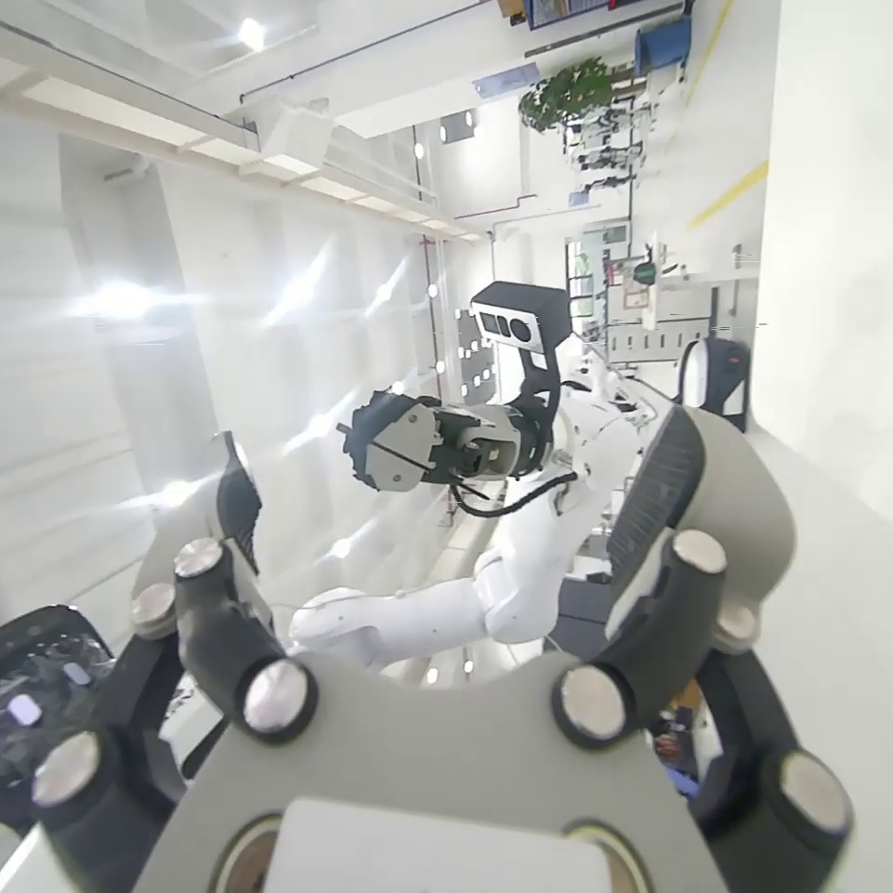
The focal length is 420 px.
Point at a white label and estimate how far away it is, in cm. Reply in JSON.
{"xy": [347, 864], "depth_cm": 4.3}
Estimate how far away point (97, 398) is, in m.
3.95
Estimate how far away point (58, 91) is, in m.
3.40
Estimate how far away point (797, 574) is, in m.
2.02
